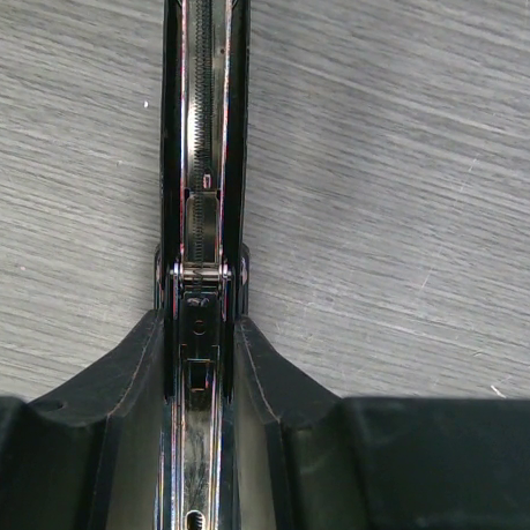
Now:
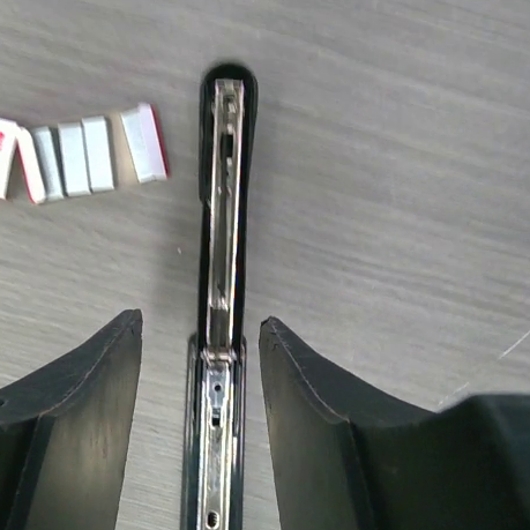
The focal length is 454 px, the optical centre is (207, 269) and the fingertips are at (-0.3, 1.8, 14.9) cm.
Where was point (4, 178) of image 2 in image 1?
out of view
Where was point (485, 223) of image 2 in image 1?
out of view
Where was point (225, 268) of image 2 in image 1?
[211, 129]
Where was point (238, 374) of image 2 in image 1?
[236, 301]
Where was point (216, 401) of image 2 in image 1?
[198, 349]
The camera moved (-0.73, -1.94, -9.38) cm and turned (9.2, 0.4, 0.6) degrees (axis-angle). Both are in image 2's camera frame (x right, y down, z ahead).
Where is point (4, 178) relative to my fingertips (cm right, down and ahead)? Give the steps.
In image 1: out of view, so can't triangulate
Depth by eye ≈ 23.0 cm
Right of the camera = (x - centre x) · depth / focal length = (4 - 207) · 23.0 / 454 = -10.3 cm
Down from the camera = (y - centre y) · depth / focal length = (178 - 269) · 23.0 / 454 = -4.6 cm
From the fingertips = (right, down, depth) - fingertips = (-10.3, -4.6, 23.0) - (-0.3, 1.8, 14.9) = (-10.0, -6.4, 8.1) cm
Between the fingers? no
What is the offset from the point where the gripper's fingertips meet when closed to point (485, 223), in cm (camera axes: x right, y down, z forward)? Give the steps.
In image 1: out of view, so can't triangulate
Depth by eye ≈ 24.5 cm
Right of the camera ≈ 15.2 cm
Down from the camera ≈ -2.5 cm
From the fingertips = (right, down, depth) - fingertips = (15.2, -2.5, 24.5) - (-0.3, 1.8, 14.9) = (15.5, -4.3, 9.6) cm
Between the fingers? no
